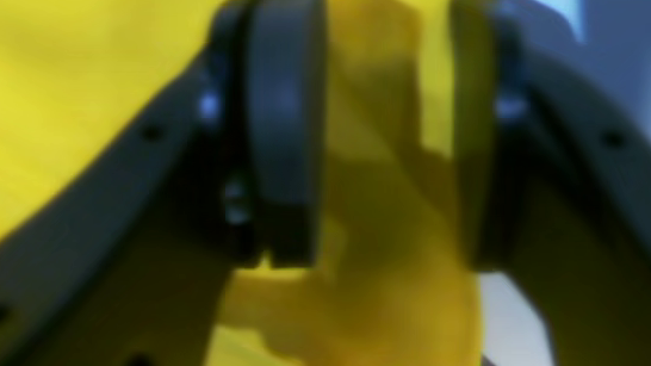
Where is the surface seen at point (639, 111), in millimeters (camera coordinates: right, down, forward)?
(57, -13, 115)

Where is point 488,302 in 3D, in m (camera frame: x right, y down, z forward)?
(0.035, 0.025, 0.142)

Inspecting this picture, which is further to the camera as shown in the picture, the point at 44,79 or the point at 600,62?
the point at 44,79

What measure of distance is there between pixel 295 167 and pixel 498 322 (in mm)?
78

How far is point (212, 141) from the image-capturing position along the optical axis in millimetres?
87

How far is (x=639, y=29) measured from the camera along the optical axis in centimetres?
10.9

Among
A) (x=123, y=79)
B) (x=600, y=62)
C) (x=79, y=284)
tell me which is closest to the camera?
(x=79, y=284)

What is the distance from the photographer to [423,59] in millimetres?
125

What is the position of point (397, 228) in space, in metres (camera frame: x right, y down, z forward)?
(0.016, 0.009, 0.142)

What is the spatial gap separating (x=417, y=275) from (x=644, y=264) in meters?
0.084

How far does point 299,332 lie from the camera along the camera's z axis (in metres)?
0.163

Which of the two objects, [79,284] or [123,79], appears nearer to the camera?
[79,284]

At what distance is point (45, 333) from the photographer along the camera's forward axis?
5.9 centimetres

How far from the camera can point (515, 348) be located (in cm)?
14.4

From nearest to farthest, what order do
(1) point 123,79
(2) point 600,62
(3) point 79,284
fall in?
(3) point 79,284, (2) point 600,62, (1) point 123,79

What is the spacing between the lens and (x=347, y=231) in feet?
0.479

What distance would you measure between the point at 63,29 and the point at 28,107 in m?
0.026

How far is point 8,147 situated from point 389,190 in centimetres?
10.5

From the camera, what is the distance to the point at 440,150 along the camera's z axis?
0.431ft

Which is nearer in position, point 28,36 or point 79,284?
point 79,284

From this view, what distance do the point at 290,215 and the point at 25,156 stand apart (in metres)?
0.115

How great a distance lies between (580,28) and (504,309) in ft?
0.203

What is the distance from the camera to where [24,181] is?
18.0 cm
